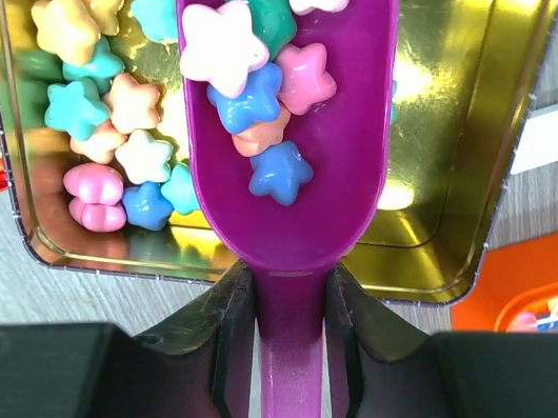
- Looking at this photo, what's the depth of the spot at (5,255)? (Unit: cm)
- 23.4 cm
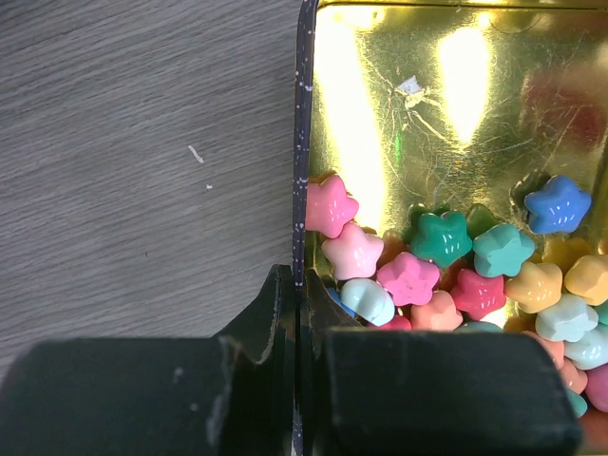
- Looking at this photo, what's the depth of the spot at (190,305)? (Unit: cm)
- 20.4 cm
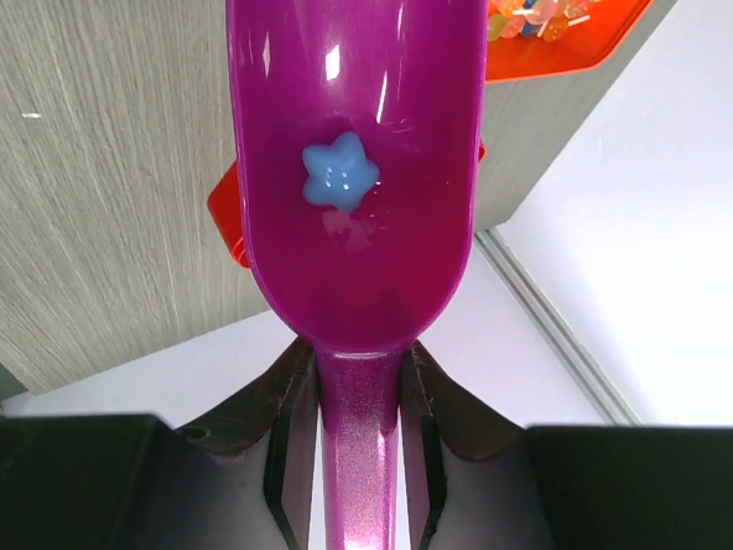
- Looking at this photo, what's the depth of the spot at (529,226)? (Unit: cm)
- 78.2 cm
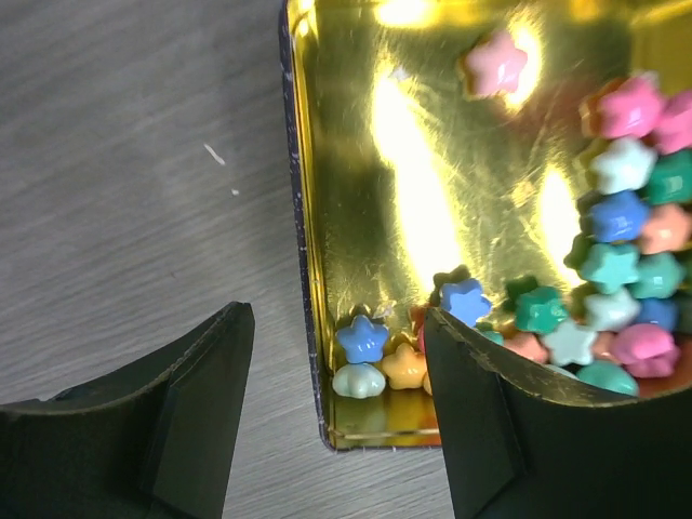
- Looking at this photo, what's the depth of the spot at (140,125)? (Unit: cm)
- 17.8 cm
